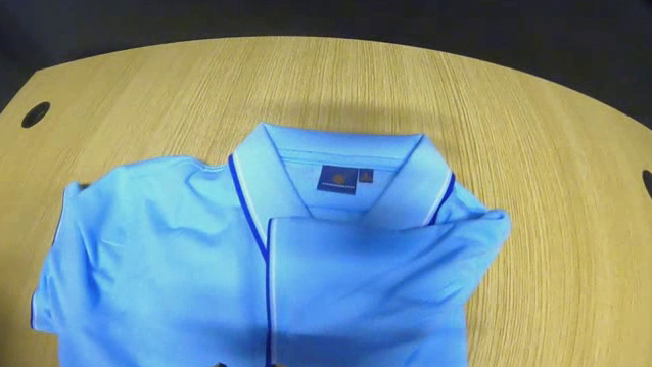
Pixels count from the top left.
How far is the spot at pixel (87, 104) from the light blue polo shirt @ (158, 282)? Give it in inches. Around 12 in.
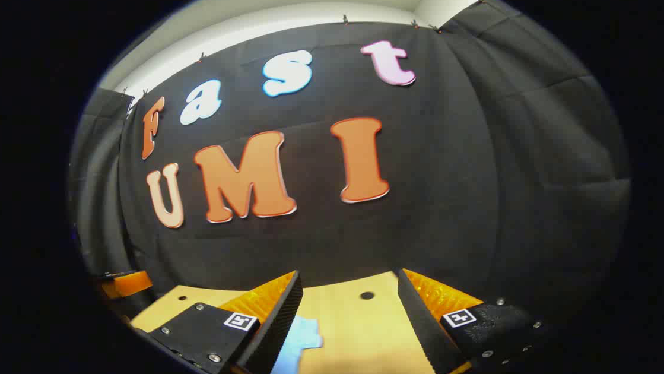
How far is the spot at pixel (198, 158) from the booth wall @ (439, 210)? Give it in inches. Around 34 in.
